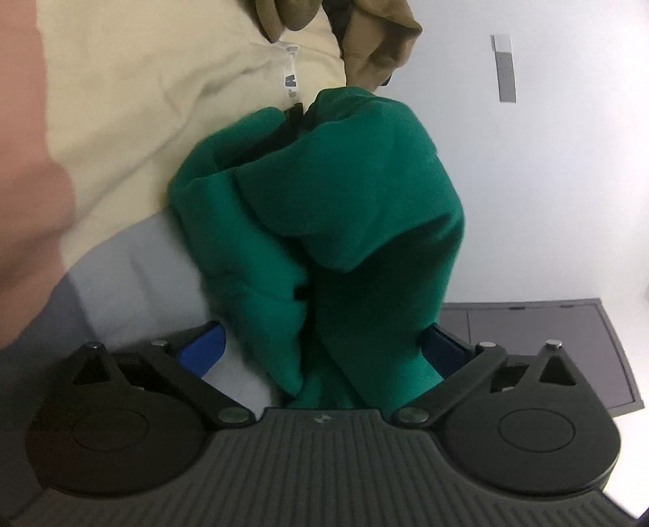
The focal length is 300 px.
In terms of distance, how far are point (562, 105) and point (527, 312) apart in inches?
45.72

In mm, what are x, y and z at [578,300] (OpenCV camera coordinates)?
(1586, 270, 1411)

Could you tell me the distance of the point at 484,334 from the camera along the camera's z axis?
145.5cm

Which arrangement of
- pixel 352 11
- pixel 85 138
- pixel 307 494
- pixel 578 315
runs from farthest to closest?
pixel 578 315, pixel 352 11, pixel 85 138, pixel 307 494

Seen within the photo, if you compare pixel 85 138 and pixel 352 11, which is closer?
pixel 85 138

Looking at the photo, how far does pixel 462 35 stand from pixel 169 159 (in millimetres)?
1424

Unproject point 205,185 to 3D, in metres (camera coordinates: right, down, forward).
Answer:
(-0.044, -0.026, 0.101)

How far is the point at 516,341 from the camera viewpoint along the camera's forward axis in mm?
1354

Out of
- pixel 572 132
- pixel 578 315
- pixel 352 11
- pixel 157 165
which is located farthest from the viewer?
pixel 578 315

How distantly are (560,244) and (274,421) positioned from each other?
5.916ft

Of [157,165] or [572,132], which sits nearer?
[157,165]

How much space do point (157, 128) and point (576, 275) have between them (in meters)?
2.009

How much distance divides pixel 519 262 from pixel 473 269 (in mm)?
280

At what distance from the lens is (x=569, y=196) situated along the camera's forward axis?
116.5cm

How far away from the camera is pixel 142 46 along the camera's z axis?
0.085 m

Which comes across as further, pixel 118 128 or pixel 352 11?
pixel 352 11

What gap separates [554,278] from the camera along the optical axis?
4.642ft

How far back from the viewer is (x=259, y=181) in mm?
108

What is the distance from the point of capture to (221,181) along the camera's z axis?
0.104 meters

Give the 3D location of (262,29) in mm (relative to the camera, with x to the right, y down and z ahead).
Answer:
(-49, -169, 174)

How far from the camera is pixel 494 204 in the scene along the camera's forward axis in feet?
4.353

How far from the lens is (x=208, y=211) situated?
104mm

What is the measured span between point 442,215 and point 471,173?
138.7cm
